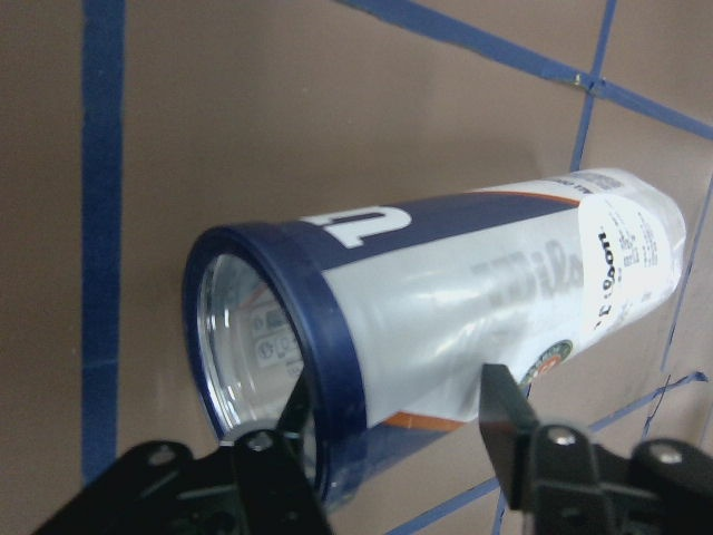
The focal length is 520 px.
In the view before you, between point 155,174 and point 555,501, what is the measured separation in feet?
0.417

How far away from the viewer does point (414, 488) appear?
10.69 inches

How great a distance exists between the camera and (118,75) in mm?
134

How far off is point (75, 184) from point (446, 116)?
0.142 meters

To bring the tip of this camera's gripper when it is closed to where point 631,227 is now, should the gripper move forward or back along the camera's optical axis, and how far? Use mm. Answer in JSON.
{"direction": "forward", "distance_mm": 33}

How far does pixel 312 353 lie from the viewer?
0.109 metres

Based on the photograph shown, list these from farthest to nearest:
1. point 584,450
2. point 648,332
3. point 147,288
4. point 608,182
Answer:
point 648,332, point 608,182, point 147,288, point 584,450

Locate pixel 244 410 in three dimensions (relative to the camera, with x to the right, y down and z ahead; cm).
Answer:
(-3.9, 4.6, 16.6)

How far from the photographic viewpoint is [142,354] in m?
0.158

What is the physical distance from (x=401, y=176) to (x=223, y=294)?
90mm

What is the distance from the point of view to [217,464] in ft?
0.357

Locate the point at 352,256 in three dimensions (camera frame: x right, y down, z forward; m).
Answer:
(-0.003, -0.002, 0.124)

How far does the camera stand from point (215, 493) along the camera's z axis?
0.332ft

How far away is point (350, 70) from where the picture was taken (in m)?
0.180

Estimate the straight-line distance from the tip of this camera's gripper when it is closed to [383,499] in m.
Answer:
0.124

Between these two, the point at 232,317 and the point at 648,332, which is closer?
the point at 232,317

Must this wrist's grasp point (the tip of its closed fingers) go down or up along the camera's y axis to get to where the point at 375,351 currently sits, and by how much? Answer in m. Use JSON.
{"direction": "up", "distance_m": 0.019}

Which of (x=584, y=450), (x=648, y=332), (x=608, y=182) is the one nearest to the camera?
(x=584, y=450)

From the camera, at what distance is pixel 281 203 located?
176 mm

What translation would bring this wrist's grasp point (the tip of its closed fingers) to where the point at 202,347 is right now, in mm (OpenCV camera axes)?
(-62, -13, 3)

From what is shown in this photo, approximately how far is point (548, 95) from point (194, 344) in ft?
0.670

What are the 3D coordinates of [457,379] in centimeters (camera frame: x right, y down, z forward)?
(2.4, 3.0, 13.8)

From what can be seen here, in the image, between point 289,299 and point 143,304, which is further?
point 143,304

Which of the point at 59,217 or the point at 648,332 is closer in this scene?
the point at 59,217

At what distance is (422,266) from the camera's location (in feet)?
0.435

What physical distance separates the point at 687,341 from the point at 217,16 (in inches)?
21.10

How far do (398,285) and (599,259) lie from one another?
8.8 cm
